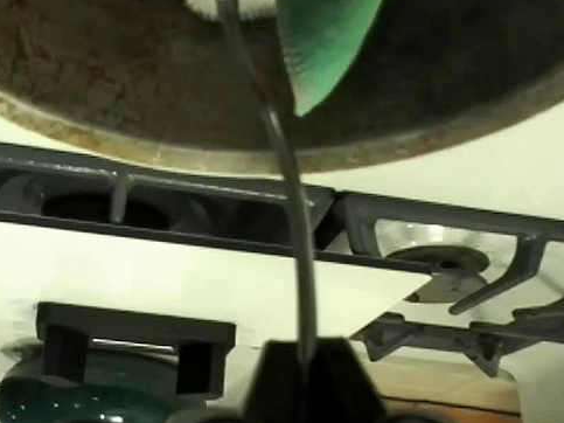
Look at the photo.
> quick q: pixel (482, 310) under 30 cm from the cam?
Nope
> Work out how far pixel (512, 160) is from pixel (482, 310). Measure in centimetres. Round it. Reply in plain English.
The actual distance between pixel (512, 160) and pixel (482, 310) is close to 21 cm.
> Please tell me the depth of pixel (280, 198) as seen from the camera. Measure in centimetres. Round it. Reply in plain English.
The camera sees pixel (280, 198) at a depth of 46 cm.
> Depth-wise, pixel (90, 104) or pixel (512, 160): which comes first? Reply in plain English.
Of pixel (90, 104) and pixel (512, 160), nearest the camera position is pixel (90, 104).
> distance pixel (432, 78) and pixel (280, 198)
Measure in centimetres. Round it. Reply in plain English.
The distance of pixel (432, 78) from pixel (280, 198) is about 24 cm.
> Estimate depth: pixel (183, 144). Measure in centimetres. Round it. Reply in plain English.
In camera coordinates, pixel (183, 144) has a depth of 22 cm.
> Tell me the distance from the viewpoint to pixel (491, 216). Measure in centimetres. Round it. Reply in plain English.
Seen from the camera, pixel (491, 216) lies at a depth of 48 cm.
> Estimate the distance from the camera to pixel (432, 78). Measure in centimetres. Round it. Reply in plain English.
Measured from the camera, pixel (432, 78) is 22 cm away.
